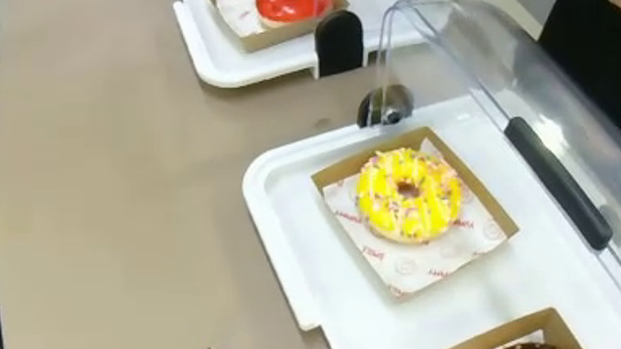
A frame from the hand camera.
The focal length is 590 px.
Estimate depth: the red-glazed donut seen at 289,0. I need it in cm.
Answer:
Around 66.6 cm.
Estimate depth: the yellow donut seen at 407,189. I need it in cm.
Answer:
Around 51.4 cm.
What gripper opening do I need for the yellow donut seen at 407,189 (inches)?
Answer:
Approximately 3.5 in.
